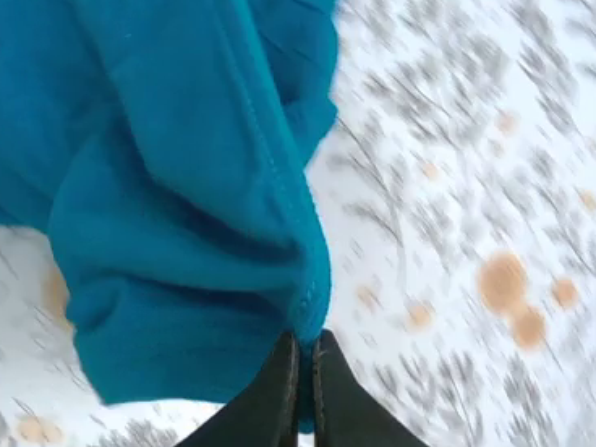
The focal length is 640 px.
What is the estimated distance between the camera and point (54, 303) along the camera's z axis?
33.2cm

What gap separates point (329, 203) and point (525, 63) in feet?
0.554

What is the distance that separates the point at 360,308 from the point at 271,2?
0.184 m

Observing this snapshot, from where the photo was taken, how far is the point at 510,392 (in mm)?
434

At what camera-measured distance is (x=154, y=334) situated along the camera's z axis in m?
0.171

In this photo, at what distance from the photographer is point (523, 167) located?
0.429 meters

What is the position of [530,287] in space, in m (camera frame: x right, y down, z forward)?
(0.161, 0.045, 0.435)

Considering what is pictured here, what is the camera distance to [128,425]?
0.347 meters

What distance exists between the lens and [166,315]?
172mm

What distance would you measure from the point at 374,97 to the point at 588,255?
20.0 cm

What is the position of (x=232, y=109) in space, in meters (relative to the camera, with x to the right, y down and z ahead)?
(-0.017, -0.030, 0.173)

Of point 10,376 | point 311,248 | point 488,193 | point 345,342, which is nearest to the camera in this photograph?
point 311,248

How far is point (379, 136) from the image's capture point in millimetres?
392

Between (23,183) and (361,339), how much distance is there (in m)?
0.213

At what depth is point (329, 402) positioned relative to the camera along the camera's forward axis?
0.317ft

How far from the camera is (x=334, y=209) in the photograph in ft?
1.257

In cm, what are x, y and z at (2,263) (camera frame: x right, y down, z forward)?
(-14.9, 2.0, 32.3)

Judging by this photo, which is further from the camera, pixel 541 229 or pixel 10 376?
pixel 541 229

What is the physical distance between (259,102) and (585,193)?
1.151 ft

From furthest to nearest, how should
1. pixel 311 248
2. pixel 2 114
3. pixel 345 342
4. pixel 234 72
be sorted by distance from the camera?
pixel 345 342 > pixel 2 114 > pixel 234 72 > pixel 311 248

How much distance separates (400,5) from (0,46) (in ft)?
0.756

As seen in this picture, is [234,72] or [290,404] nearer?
[290,404]

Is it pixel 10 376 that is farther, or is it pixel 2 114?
pixel 10 376
